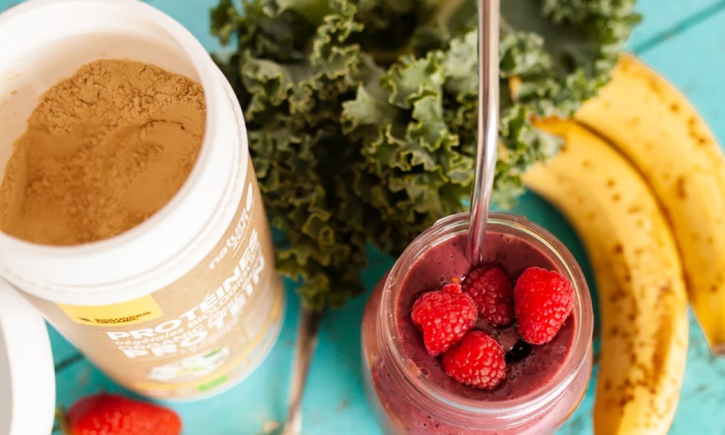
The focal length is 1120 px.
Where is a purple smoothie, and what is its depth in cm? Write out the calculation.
Location: (456, 267)
Endpoints: (423, 254), (542, 383)
Size in the image = sqrt((542 - 423)**2 + (383 - 254)**2) = 176 px
Real size ~ 5.7 cm
Depth = focal length * real size / size in the image = 1120 * 5.7 / 176 = 36.3 cm
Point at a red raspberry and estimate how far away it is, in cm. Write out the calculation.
Location: (542, 304)
Endpoints: (536, 343), (546, 270)
Size in the image = sqrt((546 - 536)**2 + (343 - 270)**2) = 74 px
Real size ~ 2.3 cm
Depth = focal length * real size / size in the image = 1120 * 2.3 / 74 = 34.8 cm
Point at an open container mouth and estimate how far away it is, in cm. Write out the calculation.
Location: (474, 406)
Endpoints: (436, 417), (544, 228)
Size in the image = sqrt((544 - 436)**2 + (417 - 228)**2) = 218 px
Real size ~ 6.9 cm
Depth = focal length * real size / size in the image = 1120 * 6.9 / 218 = 35.4 cm
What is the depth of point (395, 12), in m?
0.446
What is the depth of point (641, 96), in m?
0.442
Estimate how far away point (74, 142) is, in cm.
34.6
